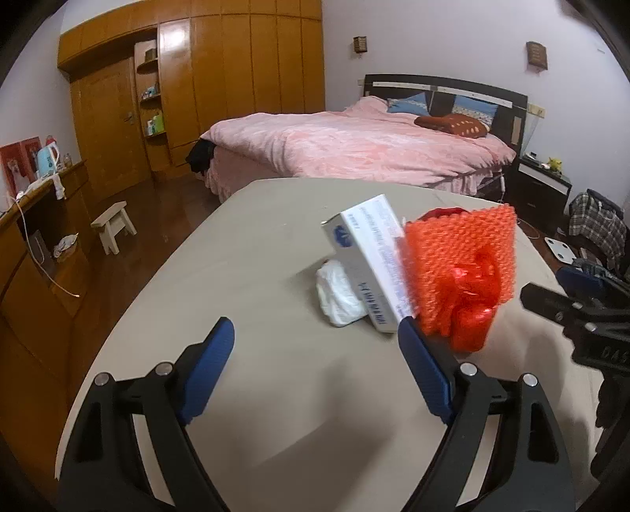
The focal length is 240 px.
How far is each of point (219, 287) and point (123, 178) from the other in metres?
3.419

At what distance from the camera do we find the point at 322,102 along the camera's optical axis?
3137mm

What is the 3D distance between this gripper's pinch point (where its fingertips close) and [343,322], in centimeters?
7.1

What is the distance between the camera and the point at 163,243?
131.2 centimetres

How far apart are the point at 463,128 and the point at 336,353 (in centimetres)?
176.4

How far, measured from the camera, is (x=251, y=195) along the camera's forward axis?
447 millimetres

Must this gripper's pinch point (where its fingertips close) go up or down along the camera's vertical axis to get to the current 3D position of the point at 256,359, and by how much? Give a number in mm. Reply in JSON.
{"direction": "down", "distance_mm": 46}

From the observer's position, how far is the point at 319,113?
73.98 inches

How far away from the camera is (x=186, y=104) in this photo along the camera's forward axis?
2074 mm

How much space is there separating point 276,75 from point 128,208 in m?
2.453

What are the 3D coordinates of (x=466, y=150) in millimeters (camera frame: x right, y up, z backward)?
(732, 527, -930)

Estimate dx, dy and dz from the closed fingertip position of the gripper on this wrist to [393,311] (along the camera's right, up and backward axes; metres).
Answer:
(0.058, -0.005, -0.042)

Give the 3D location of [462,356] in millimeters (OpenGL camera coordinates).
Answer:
(123, -83, -166)

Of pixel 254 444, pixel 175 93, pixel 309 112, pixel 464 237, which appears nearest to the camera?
pixel 254 444

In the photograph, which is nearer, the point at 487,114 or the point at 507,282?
the point at 507,282

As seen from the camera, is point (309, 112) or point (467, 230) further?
point (309, 112)

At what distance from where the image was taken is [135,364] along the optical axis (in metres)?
0.162

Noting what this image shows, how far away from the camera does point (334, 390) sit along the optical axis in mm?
156

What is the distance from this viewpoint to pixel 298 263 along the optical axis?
0.902 ft

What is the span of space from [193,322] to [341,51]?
3.707 metres

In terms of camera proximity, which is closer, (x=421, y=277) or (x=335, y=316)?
(x=421, y=277)

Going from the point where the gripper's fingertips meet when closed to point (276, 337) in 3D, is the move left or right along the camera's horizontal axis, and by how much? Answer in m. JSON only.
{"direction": "left", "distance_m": 0.034}

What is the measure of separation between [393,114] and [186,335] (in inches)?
89.31

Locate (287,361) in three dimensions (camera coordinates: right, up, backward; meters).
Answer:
(-0.023, -0.081, -0.178)

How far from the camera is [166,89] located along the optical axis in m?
1.813

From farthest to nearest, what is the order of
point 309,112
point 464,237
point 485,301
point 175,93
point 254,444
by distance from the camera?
1. point 309,112
2. point 175,93
3. point 464,237
4. point 485,301
5. point 254,444

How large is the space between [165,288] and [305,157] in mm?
506
